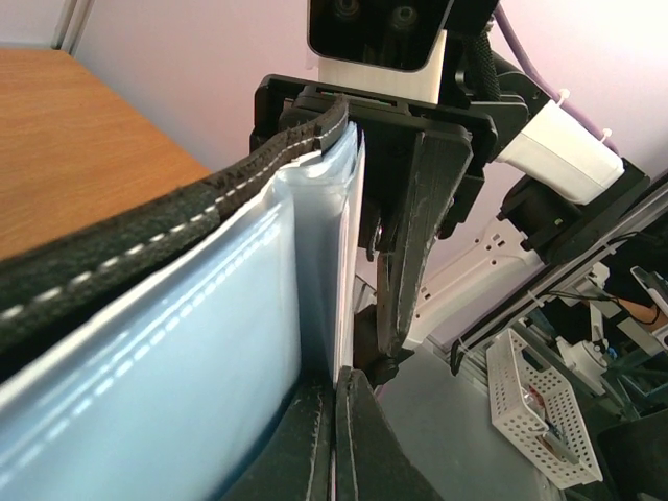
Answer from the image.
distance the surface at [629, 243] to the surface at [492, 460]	0.441 m
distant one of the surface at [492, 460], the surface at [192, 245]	the surface at [492, 460]
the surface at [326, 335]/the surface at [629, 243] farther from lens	the surface at [629, 243]
